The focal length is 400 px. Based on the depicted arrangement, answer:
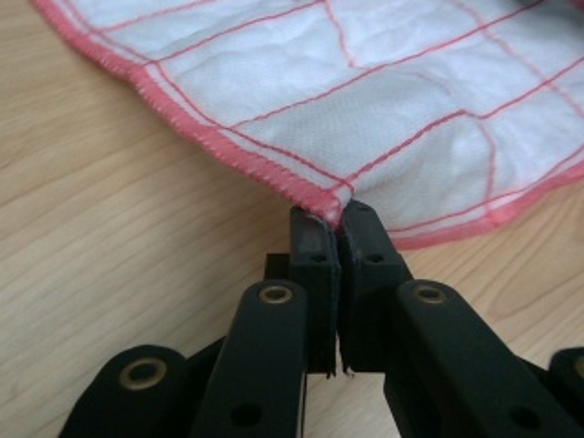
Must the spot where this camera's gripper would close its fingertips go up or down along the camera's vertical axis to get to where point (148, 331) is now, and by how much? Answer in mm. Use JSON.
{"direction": "down", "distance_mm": 26}

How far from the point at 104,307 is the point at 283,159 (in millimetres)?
71

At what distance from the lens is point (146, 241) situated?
0.130 m

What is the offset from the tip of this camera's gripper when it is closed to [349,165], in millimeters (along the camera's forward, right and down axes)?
(20, 10, -26)

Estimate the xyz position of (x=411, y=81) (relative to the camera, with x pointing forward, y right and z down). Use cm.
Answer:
(17.6, 5.3, -6.2)

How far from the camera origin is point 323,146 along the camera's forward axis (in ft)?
0.460

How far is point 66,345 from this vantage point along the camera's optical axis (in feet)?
0.366

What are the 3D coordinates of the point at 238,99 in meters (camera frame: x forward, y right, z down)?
(0.157, -0.021, -0.047)

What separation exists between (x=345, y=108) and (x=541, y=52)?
0.134 metres

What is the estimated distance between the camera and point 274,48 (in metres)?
0.176

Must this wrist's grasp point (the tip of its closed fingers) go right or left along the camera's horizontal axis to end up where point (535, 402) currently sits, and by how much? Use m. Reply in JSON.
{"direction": "right", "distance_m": 0.020}

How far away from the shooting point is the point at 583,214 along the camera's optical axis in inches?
6.59

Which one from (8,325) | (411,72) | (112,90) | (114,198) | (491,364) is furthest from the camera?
(411,72)

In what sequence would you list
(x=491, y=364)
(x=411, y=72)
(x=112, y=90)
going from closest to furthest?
(x=491, y=364), (x=112, y=90), (x=411, y=72)

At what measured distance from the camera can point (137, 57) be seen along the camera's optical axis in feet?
0.528

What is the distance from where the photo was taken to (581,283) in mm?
150

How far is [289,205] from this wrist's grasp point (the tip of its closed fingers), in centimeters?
3.6

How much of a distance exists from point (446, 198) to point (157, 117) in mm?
116

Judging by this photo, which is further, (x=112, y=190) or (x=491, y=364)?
(x=112, y=190)

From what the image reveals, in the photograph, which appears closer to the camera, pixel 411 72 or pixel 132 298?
pixel 132 298

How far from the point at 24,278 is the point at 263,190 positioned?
80mm

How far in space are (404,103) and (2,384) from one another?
0.167 metres

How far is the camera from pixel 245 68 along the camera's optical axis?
167mm

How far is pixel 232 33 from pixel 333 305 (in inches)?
5.61

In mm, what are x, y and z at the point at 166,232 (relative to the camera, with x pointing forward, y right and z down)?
(132, -42, 5)

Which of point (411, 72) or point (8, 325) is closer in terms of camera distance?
point (8, 325)

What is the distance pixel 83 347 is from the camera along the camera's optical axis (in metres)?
0.112
